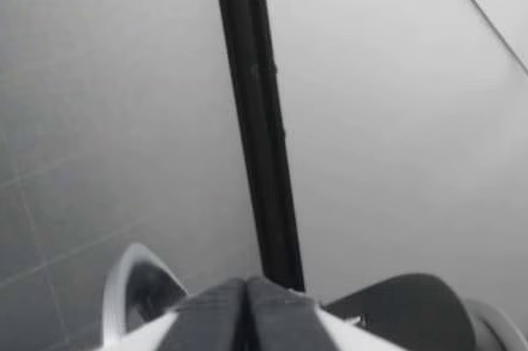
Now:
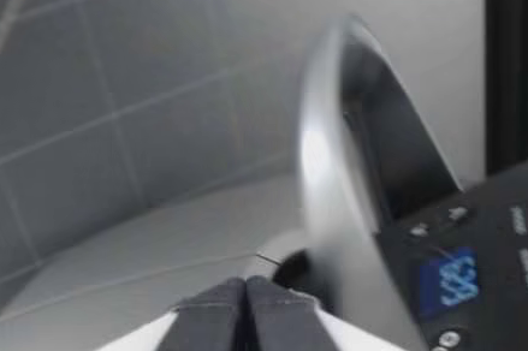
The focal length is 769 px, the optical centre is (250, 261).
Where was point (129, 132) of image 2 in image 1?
out of view
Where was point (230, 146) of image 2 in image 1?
[54, 320]
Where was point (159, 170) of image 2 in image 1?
out of view
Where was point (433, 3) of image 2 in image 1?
[209, 193]
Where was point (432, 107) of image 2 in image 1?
[218, 271]
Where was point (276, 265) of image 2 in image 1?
out of view
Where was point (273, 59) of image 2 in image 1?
[85, 248]
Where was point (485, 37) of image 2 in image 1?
[253, 214]
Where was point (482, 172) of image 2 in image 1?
hidden
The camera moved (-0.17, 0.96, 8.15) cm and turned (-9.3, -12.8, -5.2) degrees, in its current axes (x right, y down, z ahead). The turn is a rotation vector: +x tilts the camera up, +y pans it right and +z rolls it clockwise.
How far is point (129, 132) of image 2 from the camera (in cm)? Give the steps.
In image 1: out of view, so can't triangulate
Depth ≈ 31.3 cm
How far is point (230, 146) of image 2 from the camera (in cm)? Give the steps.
In image 1: (54, 320)
Lens distortion: small
With the camera's turn undone = (54, 320) rotated by (9.3, 12.8, 5.2) degrees = (231, 185)
Disparity in y = 185 - 146 = 39 px
Pixels from centre = 185 - 261 = -76 px
Depth = (focal length × move down - pixels from centre × move ahead) / disparity = (769 × 0.96 - (-76) × 8.15) / 39 = (738.24 - (-619.4)) / 39 = 1357.64 / 39 = 34.8 cm
